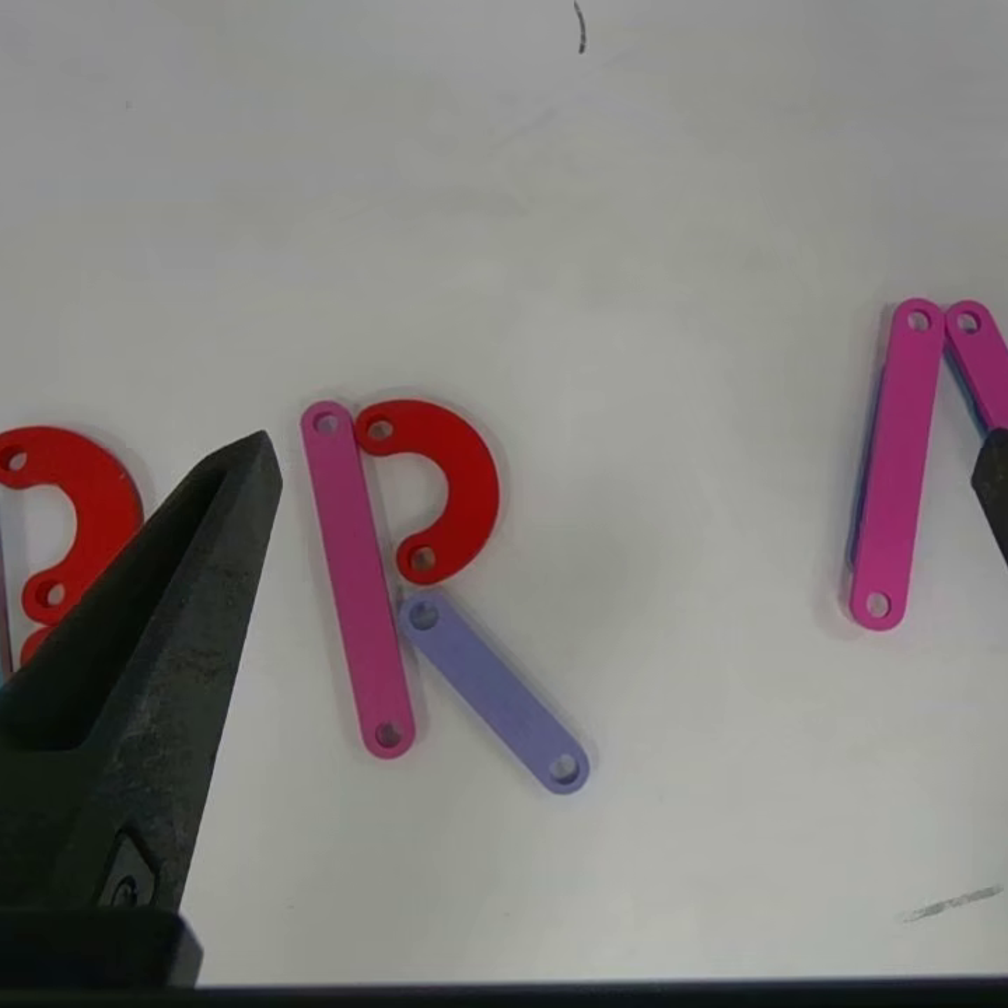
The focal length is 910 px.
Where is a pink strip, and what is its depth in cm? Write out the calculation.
Position in the image: (328, 424)
Opposite edges: (322, 401), (393, 756)
Size in pixels = √((393 − 322)² + (756 − 401)²) = 362 px
True size ≈ 13.0 cm
Depth = focal length × true size / size in pixels = 910 × 13.0 / 362 = 32.7 cm
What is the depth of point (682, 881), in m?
0.308
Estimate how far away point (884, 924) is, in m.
0.309
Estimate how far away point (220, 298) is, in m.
0.350
